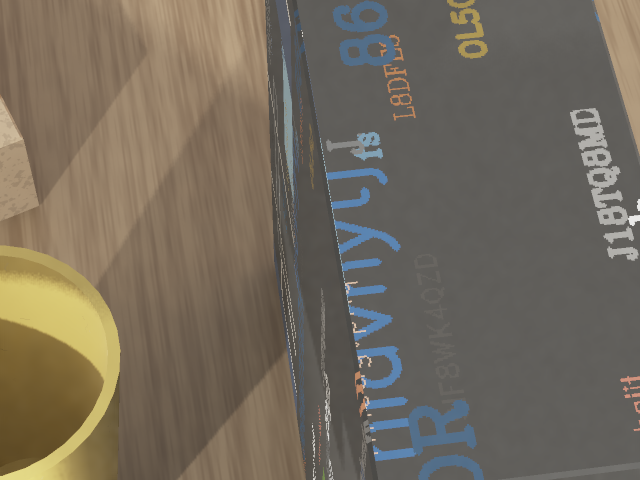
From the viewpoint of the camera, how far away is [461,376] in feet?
0.995

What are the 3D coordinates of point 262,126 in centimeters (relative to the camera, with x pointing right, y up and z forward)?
(-1.9, 3.8, 57.7)

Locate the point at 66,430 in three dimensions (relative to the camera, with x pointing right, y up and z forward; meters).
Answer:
(-0.072, -0.054, 0.489)

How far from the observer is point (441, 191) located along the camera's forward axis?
1.066 feet

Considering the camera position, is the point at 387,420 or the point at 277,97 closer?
the point at 387,420

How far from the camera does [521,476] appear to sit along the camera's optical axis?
293 mm

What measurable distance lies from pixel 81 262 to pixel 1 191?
0.034 metres

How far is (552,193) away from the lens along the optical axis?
325 mm

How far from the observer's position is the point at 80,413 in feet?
1.561

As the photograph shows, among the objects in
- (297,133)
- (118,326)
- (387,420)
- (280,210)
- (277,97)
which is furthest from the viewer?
(118,326)

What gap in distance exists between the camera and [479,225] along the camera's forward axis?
32.1cm

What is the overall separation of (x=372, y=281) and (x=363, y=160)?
0.089 ft

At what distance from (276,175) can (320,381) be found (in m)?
0.099

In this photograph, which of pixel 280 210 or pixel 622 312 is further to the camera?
pixel 280 210

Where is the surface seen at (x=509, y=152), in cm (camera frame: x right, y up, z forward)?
(3.6, 1.7, 33.0)

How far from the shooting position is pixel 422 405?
0.300 m

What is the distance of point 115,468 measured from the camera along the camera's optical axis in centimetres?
45.3

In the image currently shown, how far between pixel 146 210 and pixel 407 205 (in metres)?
0.246

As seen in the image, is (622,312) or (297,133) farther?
(297,133)

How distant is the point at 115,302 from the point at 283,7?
184 millimetres

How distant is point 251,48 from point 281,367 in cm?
12.6

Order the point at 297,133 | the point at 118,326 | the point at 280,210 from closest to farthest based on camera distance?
the point at 297,133 → the point at 280,210 → the point at 118,326

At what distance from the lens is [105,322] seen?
42.1cm
